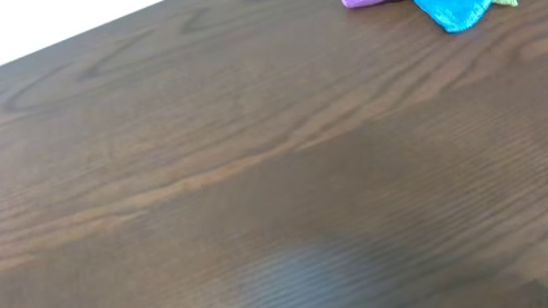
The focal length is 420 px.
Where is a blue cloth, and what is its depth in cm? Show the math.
Location: (455, 0)
Edge pixels: (420, 7), (487, 7)
Apparent size = 487 − 420 = 67 px
Real size ≈ 6.5 cm
Depth = focal length × real size / apparent size = 420 × 6.5 / 67 = 40.7 cm
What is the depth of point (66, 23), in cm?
56.9
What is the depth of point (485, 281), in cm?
28.1
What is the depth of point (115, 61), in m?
0.518
